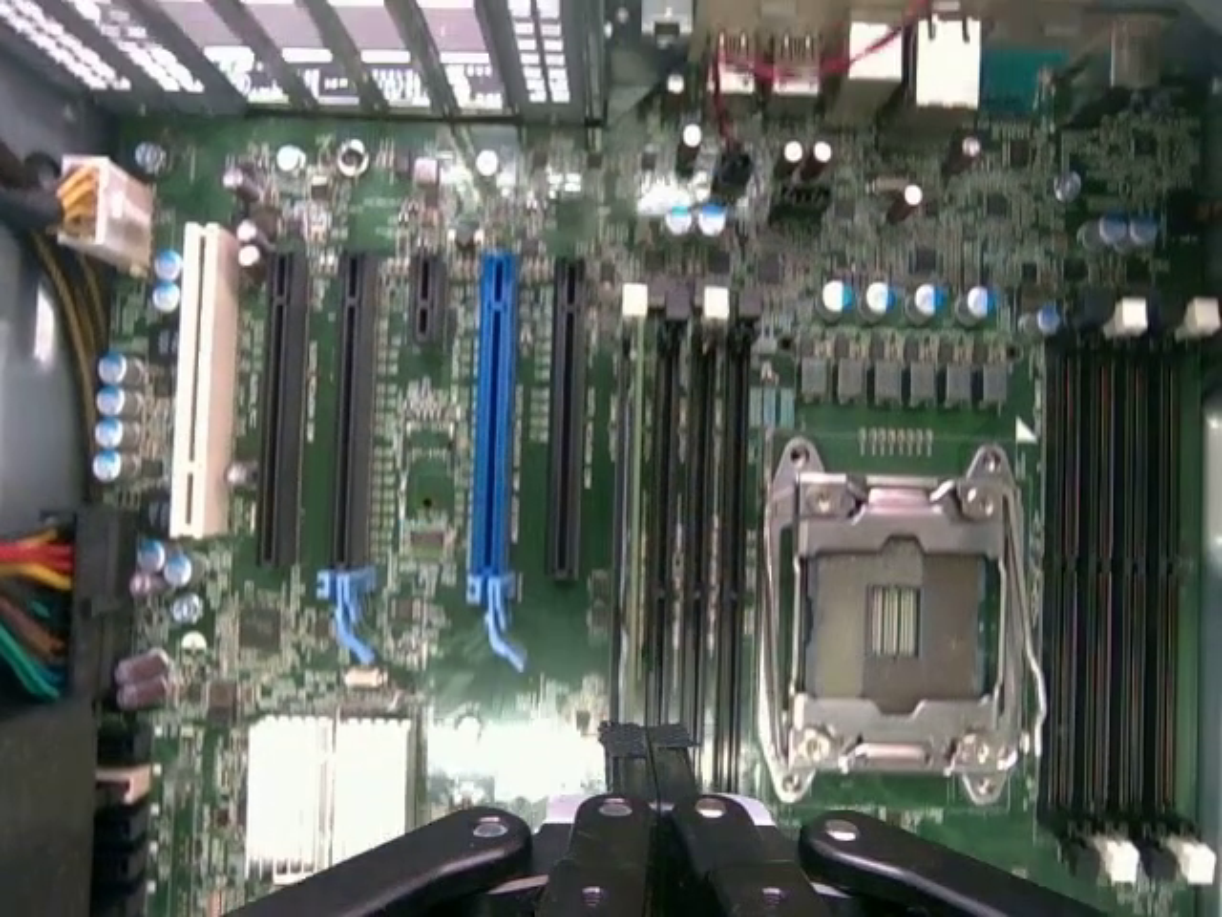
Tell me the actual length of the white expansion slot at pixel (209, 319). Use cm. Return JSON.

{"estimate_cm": 8.7}

